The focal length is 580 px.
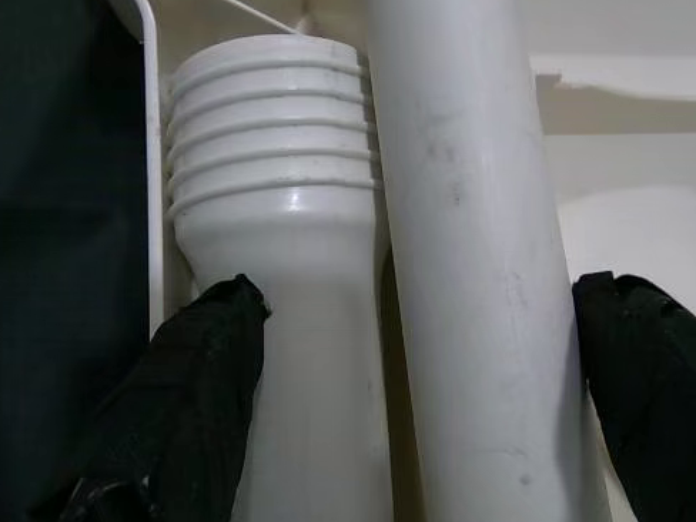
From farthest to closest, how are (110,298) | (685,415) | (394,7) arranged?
(110,298)
(394,7)
(685,415)

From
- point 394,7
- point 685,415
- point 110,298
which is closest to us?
point 685,415

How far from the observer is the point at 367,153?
0.107 m

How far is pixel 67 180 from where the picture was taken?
13.7cm

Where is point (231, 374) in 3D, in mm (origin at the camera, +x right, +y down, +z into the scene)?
(-17, 16, 86)

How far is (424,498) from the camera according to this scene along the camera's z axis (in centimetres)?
9.3

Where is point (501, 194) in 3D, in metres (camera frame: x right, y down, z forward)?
(0.024, -0.010, 0.088)

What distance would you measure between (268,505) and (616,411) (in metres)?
0.056

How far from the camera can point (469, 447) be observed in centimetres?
8.5

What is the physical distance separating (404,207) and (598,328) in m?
0.036

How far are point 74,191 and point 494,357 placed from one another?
0.104 m

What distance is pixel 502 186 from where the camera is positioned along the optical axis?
8.9 cm

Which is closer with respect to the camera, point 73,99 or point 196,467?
point 196,467

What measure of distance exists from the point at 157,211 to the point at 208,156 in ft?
0.056

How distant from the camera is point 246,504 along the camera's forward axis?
95 millimetres

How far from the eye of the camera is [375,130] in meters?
0.110

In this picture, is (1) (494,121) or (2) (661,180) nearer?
(1) (494,121)

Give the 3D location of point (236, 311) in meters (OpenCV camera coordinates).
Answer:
(-0.018, 0.008, 0.092)

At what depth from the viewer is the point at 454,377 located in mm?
87

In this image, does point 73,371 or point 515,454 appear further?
point 73,371

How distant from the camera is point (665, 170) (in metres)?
0.147

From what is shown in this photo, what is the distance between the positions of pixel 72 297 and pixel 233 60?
0.219 feet
